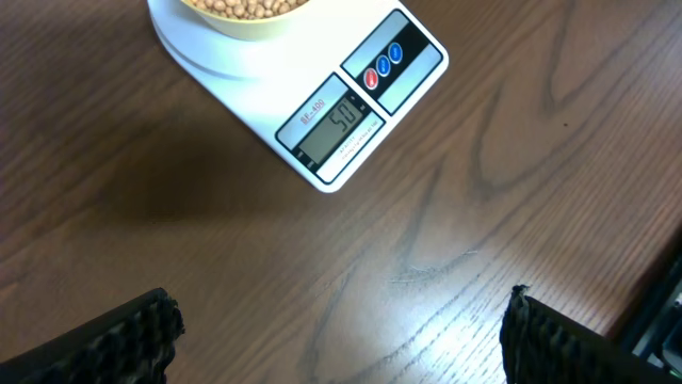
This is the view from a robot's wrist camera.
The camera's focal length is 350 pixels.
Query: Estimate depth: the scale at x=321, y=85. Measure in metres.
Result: approx. 0.260 metres
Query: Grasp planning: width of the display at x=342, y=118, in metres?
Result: approx. 0.021 metres
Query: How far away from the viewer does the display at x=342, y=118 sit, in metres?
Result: approx. 0.262 metres
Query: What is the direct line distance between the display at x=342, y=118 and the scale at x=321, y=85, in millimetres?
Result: approx. 29 millimetres
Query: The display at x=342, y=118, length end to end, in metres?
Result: approx. 0.051 metres
